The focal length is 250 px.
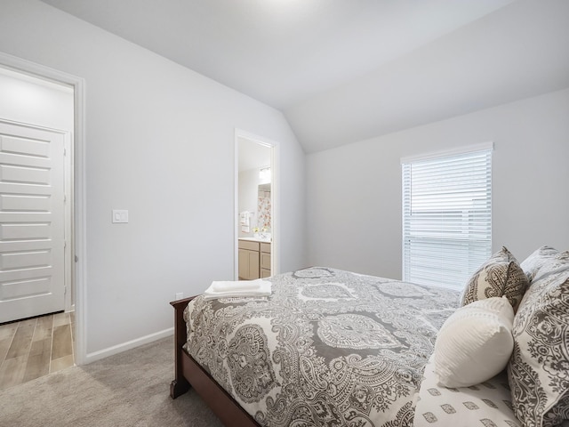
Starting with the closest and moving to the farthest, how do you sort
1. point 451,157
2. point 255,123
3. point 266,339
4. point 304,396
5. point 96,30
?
point 304,396
point 266,339
point 96,30
point 451,157
point 255,123

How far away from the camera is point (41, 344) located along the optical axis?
7.47 feet

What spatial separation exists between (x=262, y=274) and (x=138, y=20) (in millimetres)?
3509

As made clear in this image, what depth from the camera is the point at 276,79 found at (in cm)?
286

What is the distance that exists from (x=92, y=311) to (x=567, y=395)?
2.72 meters

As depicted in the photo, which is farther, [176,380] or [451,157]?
[451,157]

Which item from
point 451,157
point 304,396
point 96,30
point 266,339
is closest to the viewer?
point 304,396

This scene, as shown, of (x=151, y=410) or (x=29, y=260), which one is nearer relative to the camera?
(x=151, y=410)

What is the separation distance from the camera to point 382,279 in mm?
2084

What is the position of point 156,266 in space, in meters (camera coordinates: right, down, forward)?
(-1.25, 0.52, 2.42)

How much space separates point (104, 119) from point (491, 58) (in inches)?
134

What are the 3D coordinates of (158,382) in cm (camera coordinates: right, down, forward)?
(-90, 120, 177)

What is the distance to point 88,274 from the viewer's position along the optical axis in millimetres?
2025

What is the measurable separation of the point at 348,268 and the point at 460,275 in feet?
4.46

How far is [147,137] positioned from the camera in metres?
2.37

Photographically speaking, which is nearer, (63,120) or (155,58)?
(155,58)

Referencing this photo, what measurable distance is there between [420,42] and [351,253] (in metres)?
2.54

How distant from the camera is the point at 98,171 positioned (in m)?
2.09

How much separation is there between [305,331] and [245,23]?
2.31 m

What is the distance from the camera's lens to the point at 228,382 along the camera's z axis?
1.23 meters

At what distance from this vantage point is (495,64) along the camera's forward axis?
2189 mm

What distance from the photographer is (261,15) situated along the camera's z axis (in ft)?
6.36

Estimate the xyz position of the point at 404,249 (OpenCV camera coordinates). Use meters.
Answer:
(1.50, 0.45, 3.12)
